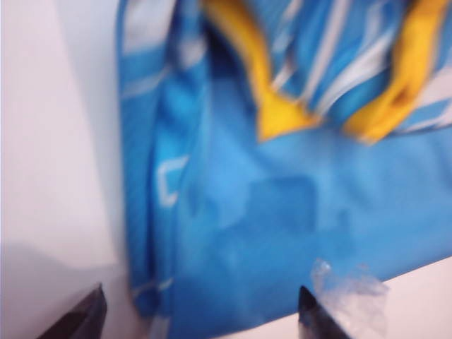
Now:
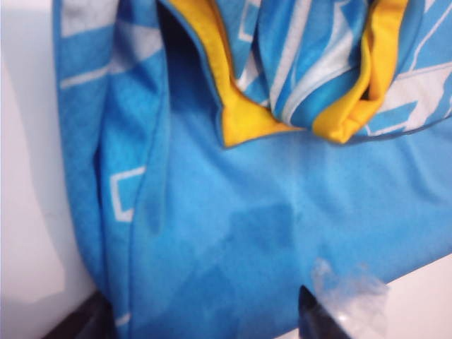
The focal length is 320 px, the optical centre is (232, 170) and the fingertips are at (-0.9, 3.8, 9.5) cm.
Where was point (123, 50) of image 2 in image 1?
[173, 60]
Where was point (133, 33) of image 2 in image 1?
[181, 46]
